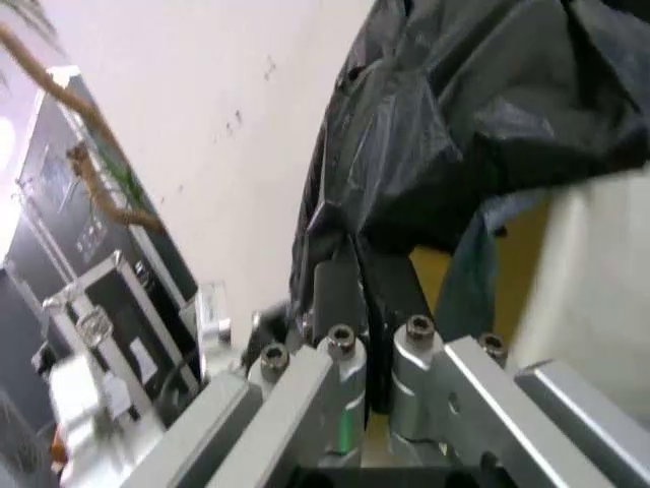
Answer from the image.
(1) Give me the depth of the white wall located at 214,101. Round it. Say it as you would aloud.
Solution: sixty centimetres
(2) Give me the depth of the point at 243,193. Round it. Say it as you would aloud.
Solution: sixty-four centimetres
(3) Give me the depth of the point at 126,202. Round it. Say it as you would aloud.
Solution: one hundred thirty-one centimetres
(4) Give me the depth of the point at 121,297. Round it. Say it as you would aloud.
Solution: one hundred fifteen centimetres
(5) Give me the depth of the point at 267,248. Round it. Say it as you would aloud.
Solution: sixty-six centimetres
(6) Give me the depth of the point at 206,161. Round it. Say it as you would aloud.
Solution: sixty-six centimetres
